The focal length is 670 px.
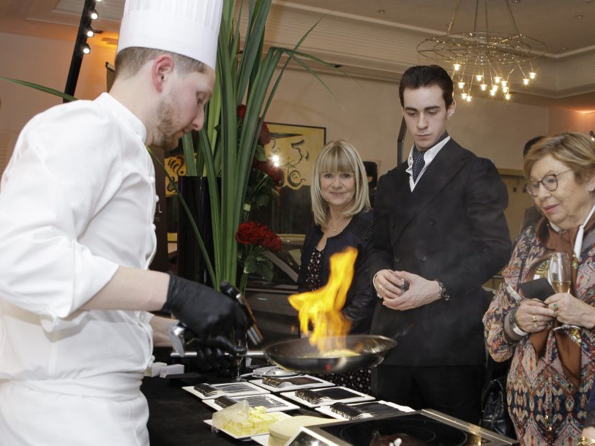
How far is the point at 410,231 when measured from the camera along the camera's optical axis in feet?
8.25

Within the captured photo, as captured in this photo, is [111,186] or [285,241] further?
[285,241]

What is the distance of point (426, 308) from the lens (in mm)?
2431

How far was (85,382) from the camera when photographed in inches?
50.9

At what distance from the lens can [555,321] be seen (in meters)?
2.01

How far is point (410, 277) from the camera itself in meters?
2.34

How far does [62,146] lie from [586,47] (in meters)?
8.49

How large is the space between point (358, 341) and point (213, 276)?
0.85 m

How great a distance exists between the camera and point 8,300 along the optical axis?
3.55 ft

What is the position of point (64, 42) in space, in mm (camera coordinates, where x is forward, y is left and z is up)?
(6888, 2384, 1850)

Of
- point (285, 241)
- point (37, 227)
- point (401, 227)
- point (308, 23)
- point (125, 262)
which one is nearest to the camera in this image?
point (37, 227)

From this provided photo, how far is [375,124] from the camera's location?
8.72 m

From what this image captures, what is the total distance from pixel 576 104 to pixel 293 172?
476 centimetres

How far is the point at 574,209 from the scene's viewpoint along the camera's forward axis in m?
2.06

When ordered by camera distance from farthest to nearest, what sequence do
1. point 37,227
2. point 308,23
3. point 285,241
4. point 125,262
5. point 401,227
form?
point 308,23 > point 285,241 > point 401,227 > point 125,262 > point 37,227

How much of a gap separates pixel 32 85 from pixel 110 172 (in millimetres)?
1013

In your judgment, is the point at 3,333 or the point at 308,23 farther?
the point at 308,23

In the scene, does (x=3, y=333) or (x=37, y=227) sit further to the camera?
(x=3, y=333)

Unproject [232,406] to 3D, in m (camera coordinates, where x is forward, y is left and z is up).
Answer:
(1.83, 0.18, -0.50)

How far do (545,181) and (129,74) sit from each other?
4.43 ft

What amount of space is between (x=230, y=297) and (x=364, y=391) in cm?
163

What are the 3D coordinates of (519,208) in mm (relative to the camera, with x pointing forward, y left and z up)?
(10162, -3343, 215)

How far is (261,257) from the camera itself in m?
2.56
